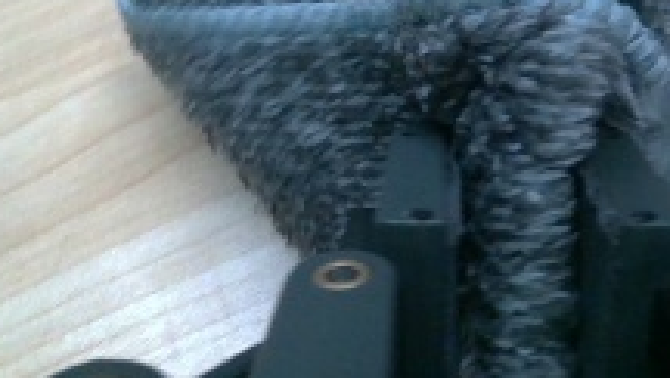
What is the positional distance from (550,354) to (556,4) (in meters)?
0.05

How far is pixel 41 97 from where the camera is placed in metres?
0.18

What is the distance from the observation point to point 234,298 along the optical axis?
0.481 feet

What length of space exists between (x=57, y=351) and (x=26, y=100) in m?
0.06

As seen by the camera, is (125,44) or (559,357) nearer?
(559,357)

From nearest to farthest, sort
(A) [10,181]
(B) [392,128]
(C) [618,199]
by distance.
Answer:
(C) [618,199]
(B) [392,128]
(A) [10,181]

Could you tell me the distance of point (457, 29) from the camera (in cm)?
9.4

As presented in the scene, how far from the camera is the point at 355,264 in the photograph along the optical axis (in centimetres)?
7.8

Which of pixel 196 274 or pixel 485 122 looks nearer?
pixel 485 122

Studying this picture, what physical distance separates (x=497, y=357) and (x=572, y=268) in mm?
16

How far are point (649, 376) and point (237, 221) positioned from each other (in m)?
0.10

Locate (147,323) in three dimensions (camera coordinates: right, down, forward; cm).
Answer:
(-3.8, 2.8, 14.9)

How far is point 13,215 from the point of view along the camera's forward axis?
167 mm

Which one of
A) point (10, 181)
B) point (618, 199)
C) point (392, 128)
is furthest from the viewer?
point (10, 181)

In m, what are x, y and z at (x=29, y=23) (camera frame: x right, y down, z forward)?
(-0.077, -0.043, 0.190)

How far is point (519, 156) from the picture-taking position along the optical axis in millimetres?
90

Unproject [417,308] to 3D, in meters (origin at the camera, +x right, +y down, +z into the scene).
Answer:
(0.010, 0.014, 0.080)

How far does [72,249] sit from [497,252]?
10.6 cm

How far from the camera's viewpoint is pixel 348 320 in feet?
0.23

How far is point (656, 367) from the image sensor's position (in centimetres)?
7.6

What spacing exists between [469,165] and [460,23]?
2.0 cm

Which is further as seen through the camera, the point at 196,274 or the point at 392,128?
the point at 196,274

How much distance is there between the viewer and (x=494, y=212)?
9.0cm
